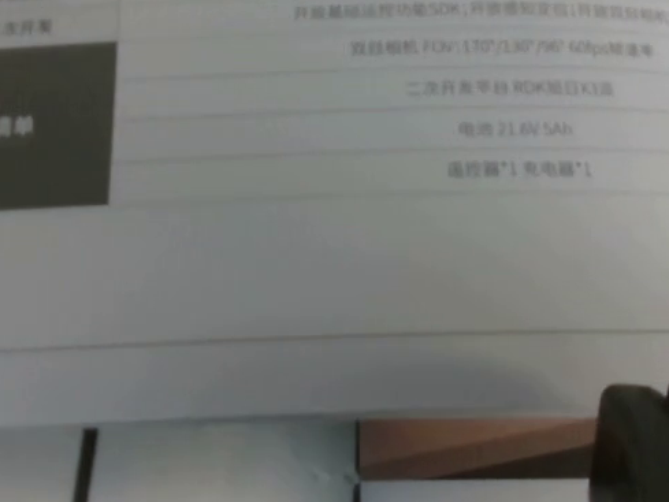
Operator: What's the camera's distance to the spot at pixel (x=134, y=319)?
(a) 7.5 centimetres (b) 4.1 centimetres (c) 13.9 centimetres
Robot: c
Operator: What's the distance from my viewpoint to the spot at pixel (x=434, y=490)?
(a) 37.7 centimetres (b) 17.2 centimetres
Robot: b
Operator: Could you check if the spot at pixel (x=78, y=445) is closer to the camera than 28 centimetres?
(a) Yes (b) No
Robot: a
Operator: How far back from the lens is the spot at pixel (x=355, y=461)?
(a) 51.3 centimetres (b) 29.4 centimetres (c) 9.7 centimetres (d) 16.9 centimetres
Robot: d
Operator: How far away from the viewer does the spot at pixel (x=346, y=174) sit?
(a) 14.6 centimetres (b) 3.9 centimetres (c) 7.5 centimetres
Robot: a
